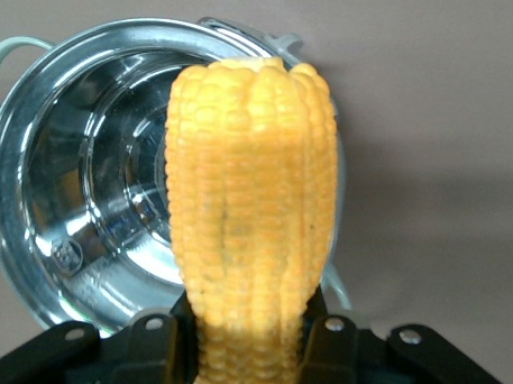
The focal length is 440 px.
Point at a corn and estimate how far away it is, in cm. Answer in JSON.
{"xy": [252, 153], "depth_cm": 11.4}
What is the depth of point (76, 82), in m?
0.294
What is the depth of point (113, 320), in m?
0.310
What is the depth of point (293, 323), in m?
0.125
